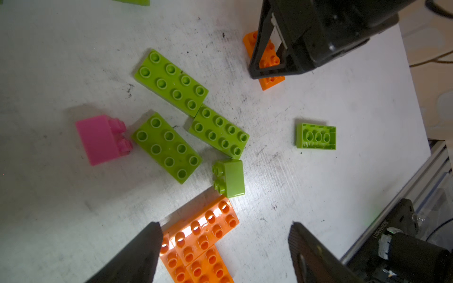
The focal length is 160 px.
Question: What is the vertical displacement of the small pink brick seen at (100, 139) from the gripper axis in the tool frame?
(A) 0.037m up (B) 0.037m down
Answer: A

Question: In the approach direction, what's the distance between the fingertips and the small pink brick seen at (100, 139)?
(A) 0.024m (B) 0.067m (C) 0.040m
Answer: C

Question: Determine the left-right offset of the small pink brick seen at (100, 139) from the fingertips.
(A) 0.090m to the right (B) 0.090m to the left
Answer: B

